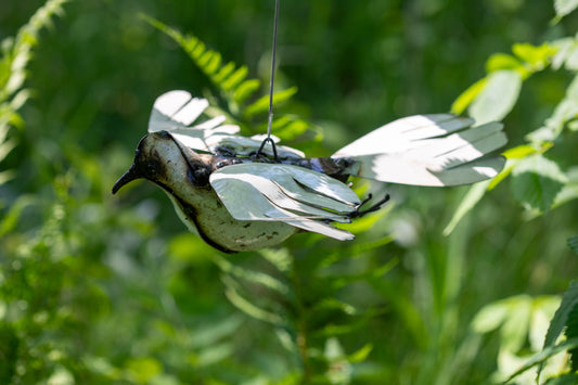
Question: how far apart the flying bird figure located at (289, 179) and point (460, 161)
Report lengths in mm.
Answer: 154 mm

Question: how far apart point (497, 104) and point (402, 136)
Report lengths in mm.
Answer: 189 mm

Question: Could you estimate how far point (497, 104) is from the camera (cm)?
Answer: 87.4 cm

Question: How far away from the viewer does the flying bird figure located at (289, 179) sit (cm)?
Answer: 65.7 cm

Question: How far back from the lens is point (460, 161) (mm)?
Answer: 701 mm

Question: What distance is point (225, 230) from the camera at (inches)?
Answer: 26.4 in

